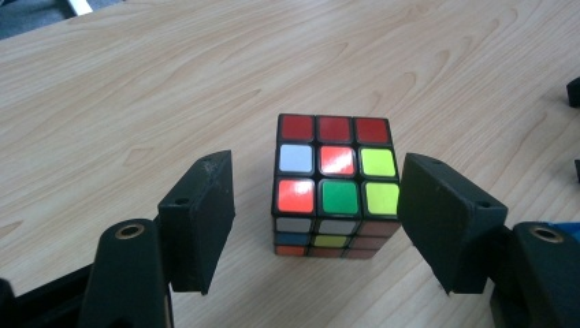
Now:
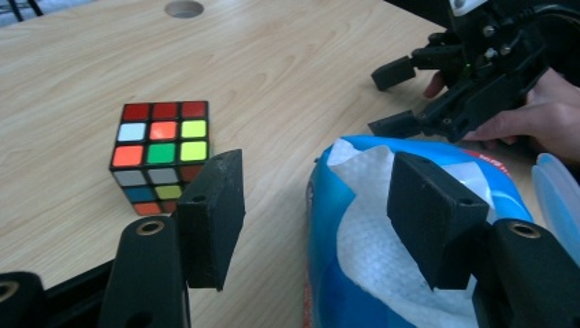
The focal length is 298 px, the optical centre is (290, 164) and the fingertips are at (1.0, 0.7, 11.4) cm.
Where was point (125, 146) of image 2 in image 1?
[289, 181]
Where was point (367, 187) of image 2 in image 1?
out of view
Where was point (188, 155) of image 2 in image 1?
[376, 204]
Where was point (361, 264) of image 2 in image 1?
out of view
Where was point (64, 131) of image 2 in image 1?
[187, 129]
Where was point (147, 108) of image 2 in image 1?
[310, 123]
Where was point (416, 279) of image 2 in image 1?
out of view
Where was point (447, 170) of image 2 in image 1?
out of view
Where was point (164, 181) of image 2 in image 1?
[333, 232]
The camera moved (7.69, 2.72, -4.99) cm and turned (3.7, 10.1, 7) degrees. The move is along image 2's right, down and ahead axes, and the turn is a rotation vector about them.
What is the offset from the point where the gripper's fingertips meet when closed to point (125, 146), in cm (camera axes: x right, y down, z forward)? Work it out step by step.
In image 1: (289, 181)
Lens distortion: small
Without the rotation = (289, 181) rotated by (-3.7, -10.1, -7) degrees = (239, 204)
Shift in x = 239 − 125 = 114 px
Pixels from centre = 239 − 290 = -51 px
Depth = (focal length × move right − pixels from centre × move ahead) / shift = (298 × 7.69 − (-51) × (-4.99)) / 114 = (2291.62 − 254.49) / 114 = 2037.13 / 114 = 17.9 cm
Right of the camera = (x − centre x) × depth / focal length = (125 − 290) × 17.9 / 298 = -9.9 cm
Down from the camera = (y − centre y) × depth / focal length = (146 − 164) × 17.9 / 298 = -1.1 cm
From the fingertips = (right, down, depth) − fingertips = (-9.9, -1.1, 17.9) − (1.0, 0.7, 11.4) = (-10.9, -1.8, 6.5) cm
If I closed now, would that point be between the fingertips? no
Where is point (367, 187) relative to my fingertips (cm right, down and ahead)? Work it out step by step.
In image 1: out of view, so can't triangulate
Depth by eye ≈ 12.3 cm
Right of the camera = (x − centre x) × depth / focal length = (367 − 290) × 12.3 / 298 = 3.2 cm
Down from the camera = (y − centre y) × depth / focal length = (187 − 164) × 12.3 / 298 = 0.9 cm
From the fingertips = (right, down, depth) − fingertips = (3.2, 0.9, 12.3) − (1.0, 0.7, 11.4) = (2.2, 0.2, 0.9) cm
If I closed now, would that point be between the fingertips? maybe
